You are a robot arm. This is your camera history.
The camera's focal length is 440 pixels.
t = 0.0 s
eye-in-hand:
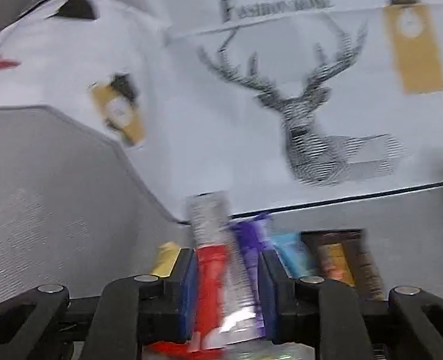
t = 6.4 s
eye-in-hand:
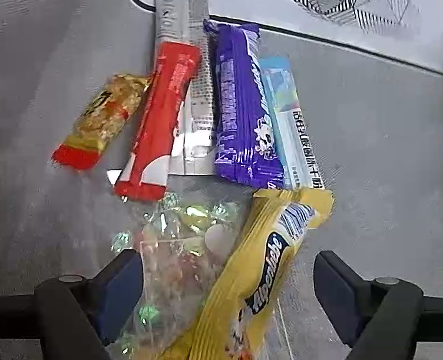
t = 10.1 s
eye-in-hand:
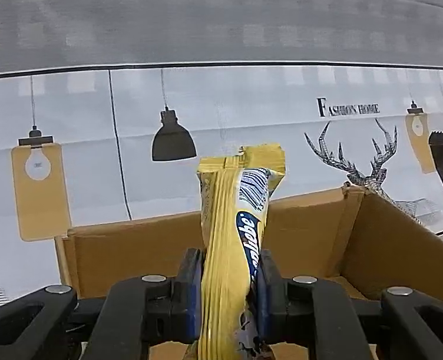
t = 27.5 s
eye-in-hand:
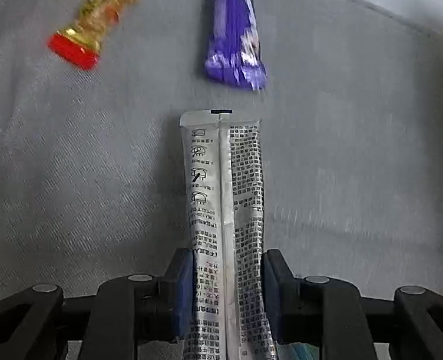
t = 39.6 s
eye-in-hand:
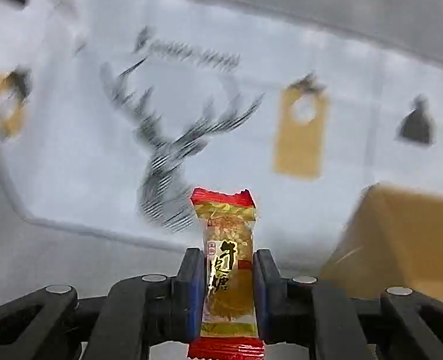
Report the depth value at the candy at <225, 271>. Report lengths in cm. Roughly 14.5 centimetres from the viewpoint.
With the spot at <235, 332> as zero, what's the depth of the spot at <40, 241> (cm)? 24.8 centimetres farther.
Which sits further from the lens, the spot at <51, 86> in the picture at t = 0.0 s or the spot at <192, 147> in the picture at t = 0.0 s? The spot at <192, 147> in the picture at t = 0.0 s is more distant.
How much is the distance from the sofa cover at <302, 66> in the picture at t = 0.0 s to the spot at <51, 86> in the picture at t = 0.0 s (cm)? The distance is about 27.8 centimetres.
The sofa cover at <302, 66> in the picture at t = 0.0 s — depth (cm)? Somewhere near 47.1 centimetres.
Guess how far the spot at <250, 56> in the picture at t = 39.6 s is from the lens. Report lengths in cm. Somewhere near 52.8 centimetres.
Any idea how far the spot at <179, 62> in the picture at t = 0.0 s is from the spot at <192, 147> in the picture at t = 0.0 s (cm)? About 10.9 centimetres, straight-line.
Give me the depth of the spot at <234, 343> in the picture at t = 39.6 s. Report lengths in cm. I'd say 13.5 centimetres.
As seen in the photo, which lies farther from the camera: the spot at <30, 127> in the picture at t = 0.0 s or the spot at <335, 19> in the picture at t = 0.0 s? The spot at <335, 19> in the picture at t = 0.0 s is farther.
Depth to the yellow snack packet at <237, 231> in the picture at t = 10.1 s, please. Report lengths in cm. 14.2 centimetres or so.
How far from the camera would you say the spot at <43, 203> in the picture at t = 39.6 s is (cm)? 41.6 centimetres or so.
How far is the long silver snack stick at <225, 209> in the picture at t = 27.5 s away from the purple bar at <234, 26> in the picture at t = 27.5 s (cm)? I get 14.4 centimetres.
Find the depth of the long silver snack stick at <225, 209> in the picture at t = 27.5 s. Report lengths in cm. Estimated at 15.5 centimetres.
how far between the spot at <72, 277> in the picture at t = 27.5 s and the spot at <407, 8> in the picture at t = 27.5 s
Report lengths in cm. Looks like 35.4 centimetres.
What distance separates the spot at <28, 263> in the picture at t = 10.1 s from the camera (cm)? The camera is 43.4 centimetres from the spot at <28, 263> in the picture at t = 10.1 s.
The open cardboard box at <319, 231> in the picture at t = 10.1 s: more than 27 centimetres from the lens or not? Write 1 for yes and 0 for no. 1
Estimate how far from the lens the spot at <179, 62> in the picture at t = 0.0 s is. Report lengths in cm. About 48.8 centimetres.
